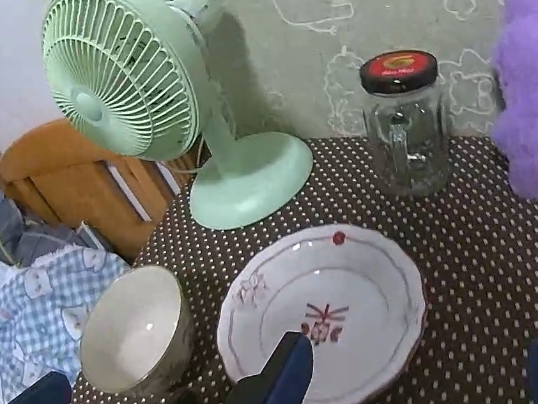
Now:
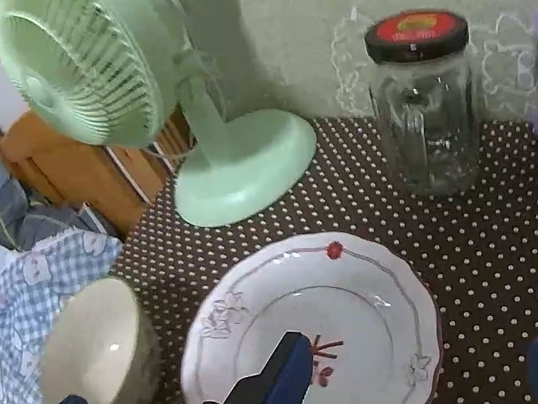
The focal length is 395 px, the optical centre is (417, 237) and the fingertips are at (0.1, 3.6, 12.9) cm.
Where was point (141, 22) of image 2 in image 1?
[184, 47]
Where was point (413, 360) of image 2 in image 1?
[406, 312]
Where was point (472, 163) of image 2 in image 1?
[443, 171]
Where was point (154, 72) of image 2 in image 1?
[196, 90]
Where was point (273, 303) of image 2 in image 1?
[289, 282]
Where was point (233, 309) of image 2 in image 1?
[257, 287]
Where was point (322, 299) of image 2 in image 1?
[329, 277]
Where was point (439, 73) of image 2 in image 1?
[417, 100]
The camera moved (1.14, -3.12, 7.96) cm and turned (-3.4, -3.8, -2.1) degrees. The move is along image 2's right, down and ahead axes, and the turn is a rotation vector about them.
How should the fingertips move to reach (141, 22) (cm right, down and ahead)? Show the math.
Same point in image 1: (184, 47)
Lens distortion: too large to triangulate
Depth ≈ 16.9 cm
Right of the camera ≈ -16.8 cm
Down from the camera ≈ -13.1 cm
From the fingertips = (right, down, depth) - fingertips = (-16.8, -13.1, 16.9) - (0.1, 3.6, 12.9) = (-16.9, -16.7, 4.0) cm
Between the fingers? no
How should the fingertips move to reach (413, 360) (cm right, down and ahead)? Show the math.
Same point in image 1: (406, 312)
Lens distortion: small
With the camera's turn undone = (406, 312) rotated by (3.4, 3.8, 2.1) degrees = (430, 288)
Disparity in y = 288 - 360 = -72 px
Pixels from centre = 288 - 237 = 51 px
Depth = (focal length * move down - pixels from centre * move ahead) / disparity = (395 * (-3.12) - 51 * 7.96) / (-72) = (-1232.4 - 405.96) / (-72) = -1638.36 / (-72) = 22.8 cm
Right of the camera ≈ -0.3 cm
Down from the camera ≈ 7.3 cm
From the fingertips = (right, down, depth) - fingertips = (-0.3, 7.3, 22.8) - (0.1, 3.6, 12.9) = (-0.4, 3.7, 9.9) cm
Between the fingers? no
